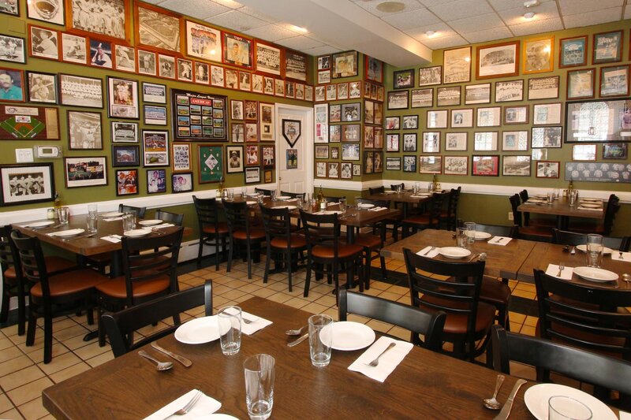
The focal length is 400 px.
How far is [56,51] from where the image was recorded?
4.14 metres

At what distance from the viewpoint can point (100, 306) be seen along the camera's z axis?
3.17 meters

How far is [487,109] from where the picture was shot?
667cm

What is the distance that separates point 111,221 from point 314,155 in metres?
4.40

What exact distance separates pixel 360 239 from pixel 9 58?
12.9 feet

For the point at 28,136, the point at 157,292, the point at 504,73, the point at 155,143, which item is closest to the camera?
the point at 157,292

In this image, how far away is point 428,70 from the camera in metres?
7.12

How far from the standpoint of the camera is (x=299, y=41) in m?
6.40

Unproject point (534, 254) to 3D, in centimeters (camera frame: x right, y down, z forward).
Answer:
(150, 30, 277)

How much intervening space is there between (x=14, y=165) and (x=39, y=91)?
779 millimetres

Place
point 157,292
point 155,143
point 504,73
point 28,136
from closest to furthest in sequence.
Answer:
point 157,292, point 28,136, point 155,143, point 504,73

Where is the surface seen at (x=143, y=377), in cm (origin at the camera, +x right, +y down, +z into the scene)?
(-56, 54, 131)

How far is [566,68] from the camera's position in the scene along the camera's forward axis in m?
5.96

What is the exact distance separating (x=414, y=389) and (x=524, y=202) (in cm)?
539

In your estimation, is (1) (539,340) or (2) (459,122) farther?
(2) (459,122)

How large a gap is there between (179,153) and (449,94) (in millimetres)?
4582

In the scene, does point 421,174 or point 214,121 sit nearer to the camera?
point 214,121

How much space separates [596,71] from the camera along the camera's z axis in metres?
5.75

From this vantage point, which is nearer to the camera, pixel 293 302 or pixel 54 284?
pixel 54 284

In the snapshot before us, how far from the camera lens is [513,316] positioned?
149 inches

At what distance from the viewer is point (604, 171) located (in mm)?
5855

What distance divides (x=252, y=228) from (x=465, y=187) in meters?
3.93

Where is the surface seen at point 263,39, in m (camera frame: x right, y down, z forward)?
(-0.82, -2.67, 6.34)
